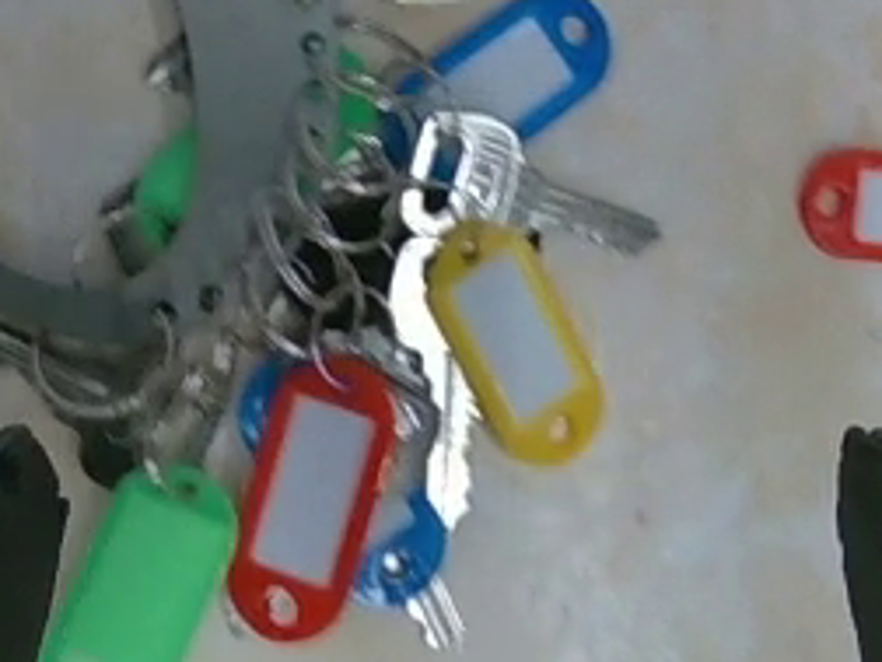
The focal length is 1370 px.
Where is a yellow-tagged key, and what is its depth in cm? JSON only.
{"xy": [498, 306], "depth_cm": 24.6}
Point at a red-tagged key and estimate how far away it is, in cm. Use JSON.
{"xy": [334, 429], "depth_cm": 23.0}
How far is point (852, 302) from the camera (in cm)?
27.5
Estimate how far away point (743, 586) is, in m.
0.268
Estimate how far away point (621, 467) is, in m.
0.259
